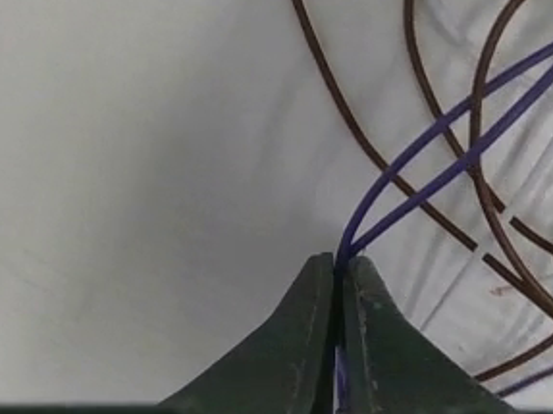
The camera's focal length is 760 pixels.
Work out which of pixel [226, 384] and pixel [126, 45] is closer to the camera. Tell me briefly.
Of the two, pixel [226, 384] and pixel [126, 45], the one nearest the camera is pixel [226, 384].

Work out which of pixel [284, 343] and pixel [340, 0] is closer to the camera. Tell me briefly.
Of the two, pixel [284, 343] and pixel [340, 0], the one nearest the camera is pixel [284, 343].

Can you tell how far pixel [380, 8] is from the camera? Give it in mm. Tell me briefly.
Pixel [380, 8] has a depth from the camera of 133 millimetres.

